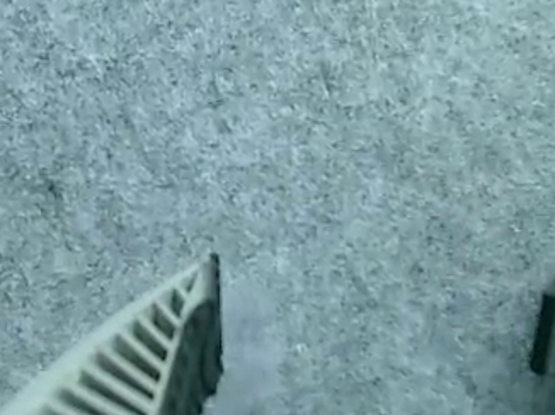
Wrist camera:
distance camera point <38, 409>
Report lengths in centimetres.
9.6 cm
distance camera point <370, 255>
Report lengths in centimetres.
19.3 cm
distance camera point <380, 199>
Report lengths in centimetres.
19.2 cm
